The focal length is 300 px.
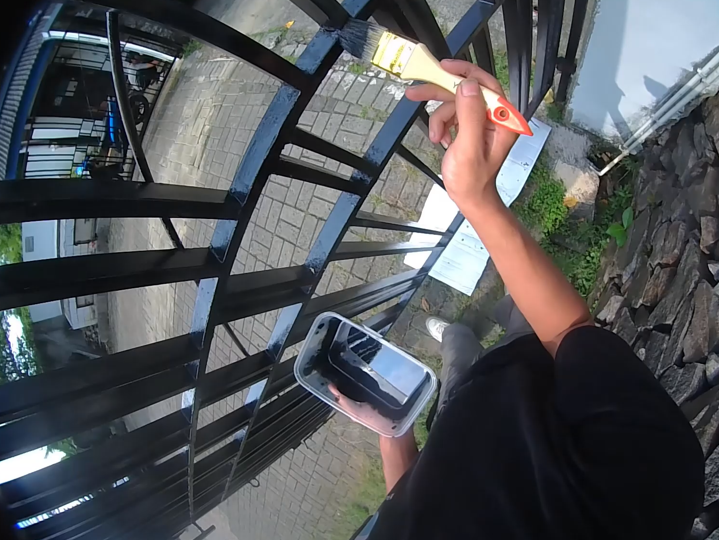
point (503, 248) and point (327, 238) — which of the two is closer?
point (503, 248)

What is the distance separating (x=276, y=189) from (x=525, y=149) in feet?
4.932

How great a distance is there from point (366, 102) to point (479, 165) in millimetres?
1619

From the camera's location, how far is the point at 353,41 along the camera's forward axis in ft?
0.669

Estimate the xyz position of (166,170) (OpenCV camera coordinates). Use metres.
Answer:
(-2.343, -1.174, 2.828)

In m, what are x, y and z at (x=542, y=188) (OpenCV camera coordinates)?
(0.809, -0.383, 1.112)

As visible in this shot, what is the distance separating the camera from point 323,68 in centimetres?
22.8

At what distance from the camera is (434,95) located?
0.658 ft

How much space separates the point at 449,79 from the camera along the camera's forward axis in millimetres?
186

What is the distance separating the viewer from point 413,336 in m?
1.471

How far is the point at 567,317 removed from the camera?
10.81 inches

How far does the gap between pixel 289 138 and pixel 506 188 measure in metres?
1.191

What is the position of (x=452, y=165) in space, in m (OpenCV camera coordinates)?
(0.071, -0.083, 0.213)

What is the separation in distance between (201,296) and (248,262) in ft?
5.983

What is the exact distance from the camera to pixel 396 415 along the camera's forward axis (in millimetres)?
378

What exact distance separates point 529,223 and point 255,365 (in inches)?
47.85

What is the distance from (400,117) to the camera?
0.400 metres

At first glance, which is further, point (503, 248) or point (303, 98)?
point (503, 248)

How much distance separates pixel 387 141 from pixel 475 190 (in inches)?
9.01

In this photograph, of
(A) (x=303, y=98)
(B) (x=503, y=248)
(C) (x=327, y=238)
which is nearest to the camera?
(A) (x=303, y=98)

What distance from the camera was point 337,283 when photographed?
5.444 ft

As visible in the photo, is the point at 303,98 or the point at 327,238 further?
the point at 327,238

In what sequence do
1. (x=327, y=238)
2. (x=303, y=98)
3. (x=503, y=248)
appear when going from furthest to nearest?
(x=327, y=238), (x=503, y=248), (x=303, y=98)
